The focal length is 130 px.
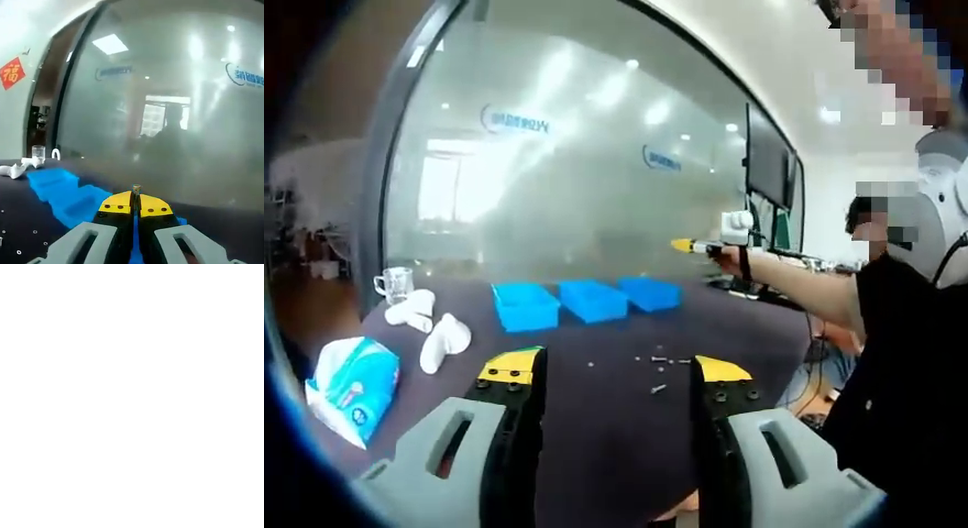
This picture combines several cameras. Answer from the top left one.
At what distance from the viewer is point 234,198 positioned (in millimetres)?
311

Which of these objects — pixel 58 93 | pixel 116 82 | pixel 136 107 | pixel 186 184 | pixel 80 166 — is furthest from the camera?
pixel 58 93

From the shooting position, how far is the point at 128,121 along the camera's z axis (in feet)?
1.73

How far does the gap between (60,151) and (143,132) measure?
60.3cm

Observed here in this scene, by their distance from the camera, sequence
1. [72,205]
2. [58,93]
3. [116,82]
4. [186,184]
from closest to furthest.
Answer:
[72,205]
[186,184]
[116,82]
[58,93]

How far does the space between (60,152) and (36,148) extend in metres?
0.23

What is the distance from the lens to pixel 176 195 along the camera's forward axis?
0.42 m

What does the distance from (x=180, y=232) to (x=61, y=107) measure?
0.91 meters

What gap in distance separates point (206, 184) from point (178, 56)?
0.52 meters

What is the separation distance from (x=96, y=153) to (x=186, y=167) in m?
0.41

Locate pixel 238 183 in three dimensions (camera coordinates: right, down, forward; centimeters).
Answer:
(38.8, 19.0, 31.2)

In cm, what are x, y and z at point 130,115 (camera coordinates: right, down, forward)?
(-0.6, -7.1, 52.4)

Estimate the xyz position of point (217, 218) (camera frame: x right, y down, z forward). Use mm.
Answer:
(269, 282, 265)

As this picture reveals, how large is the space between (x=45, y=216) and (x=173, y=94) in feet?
1.86

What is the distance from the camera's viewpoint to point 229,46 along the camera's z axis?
33.0 cm

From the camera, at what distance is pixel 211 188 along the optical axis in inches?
14.25

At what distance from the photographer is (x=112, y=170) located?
1.815 ft

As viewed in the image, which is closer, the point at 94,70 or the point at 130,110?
the point at 130,110

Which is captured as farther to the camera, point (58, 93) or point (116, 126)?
point (58, 93)

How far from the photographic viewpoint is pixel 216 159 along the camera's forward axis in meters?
0.36

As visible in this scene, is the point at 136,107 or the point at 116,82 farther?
the point at 116,82

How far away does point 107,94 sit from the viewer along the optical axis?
1.925ft

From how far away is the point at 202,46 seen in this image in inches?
15.36
